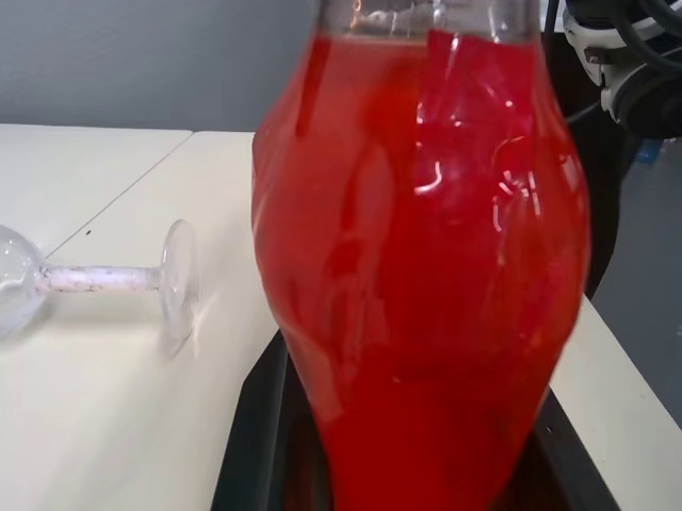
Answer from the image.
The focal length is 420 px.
deeper object, the point at column 582, row 39 vs the point at column 519, row 467: The point at column 582, row 39.
depth excess of the point at column 98, row 204 over the point at column 635, row 379: 0.155 m.
the point at column 224, row 317 depth (from camera): 0.260 m.
the point at column 126, row 181 observed depth: 0.429 m.
distance between the point at column 126, row 181 and the point at column 224, row 317: 0.254 m.
